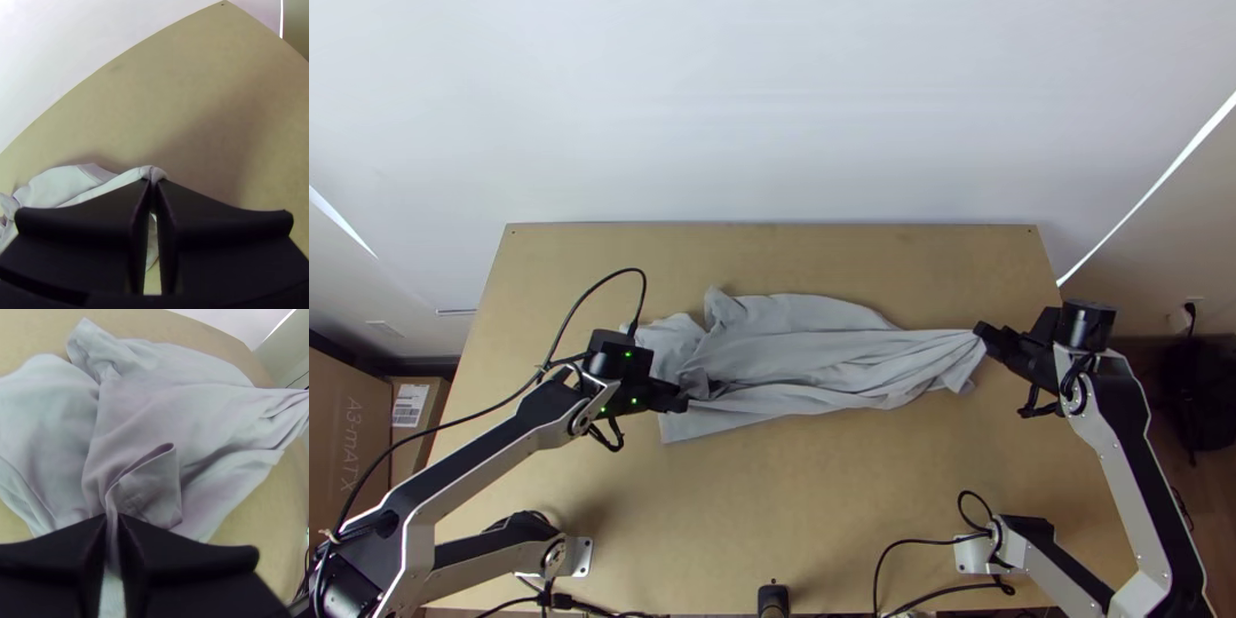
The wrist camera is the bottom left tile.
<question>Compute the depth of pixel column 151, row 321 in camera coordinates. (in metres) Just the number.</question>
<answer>0.334</answer>
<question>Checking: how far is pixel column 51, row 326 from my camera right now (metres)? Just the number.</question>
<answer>0.208</answer>
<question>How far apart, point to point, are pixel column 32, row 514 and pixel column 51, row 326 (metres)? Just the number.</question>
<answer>0.263</answer>
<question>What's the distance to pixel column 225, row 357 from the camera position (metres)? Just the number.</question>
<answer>0.439</answer>
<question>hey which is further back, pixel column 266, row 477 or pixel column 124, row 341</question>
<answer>pixel column 266, row 477</answer>
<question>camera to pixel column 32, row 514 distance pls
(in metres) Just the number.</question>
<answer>0.123</answer>
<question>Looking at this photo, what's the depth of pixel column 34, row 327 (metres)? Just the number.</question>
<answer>0.193</answer>
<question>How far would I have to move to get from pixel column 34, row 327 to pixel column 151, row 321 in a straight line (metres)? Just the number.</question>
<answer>0.237</answer>
